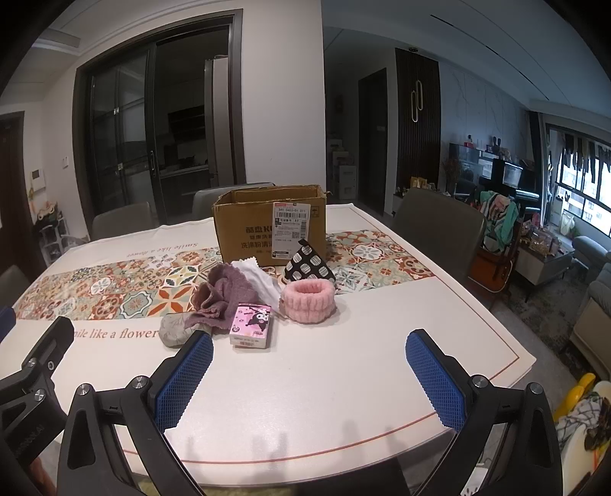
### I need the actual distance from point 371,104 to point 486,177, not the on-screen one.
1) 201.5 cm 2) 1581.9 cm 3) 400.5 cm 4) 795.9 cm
1

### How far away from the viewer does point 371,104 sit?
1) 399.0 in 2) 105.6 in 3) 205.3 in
2

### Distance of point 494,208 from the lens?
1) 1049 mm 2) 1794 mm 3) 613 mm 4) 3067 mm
1

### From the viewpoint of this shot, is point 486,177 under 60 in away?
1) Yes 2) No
2

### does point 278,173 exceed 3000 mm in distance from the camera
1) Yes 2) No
2

